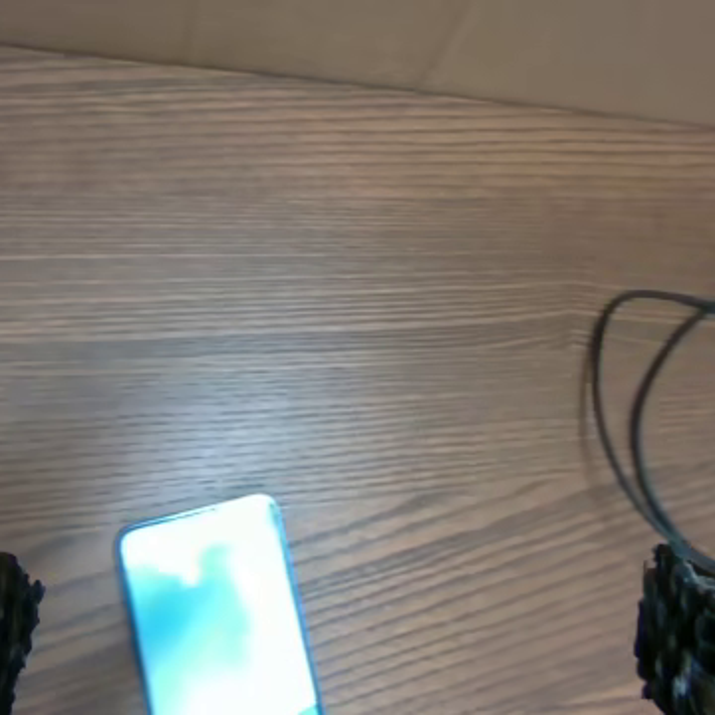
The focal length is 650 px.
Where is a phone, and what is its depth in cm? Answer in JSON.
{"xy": [203, 559], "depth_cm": 30.2}
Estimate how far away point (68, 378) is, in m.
0.312
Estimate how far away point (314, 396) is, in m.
0.349
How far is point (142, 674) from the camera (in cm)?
28.6
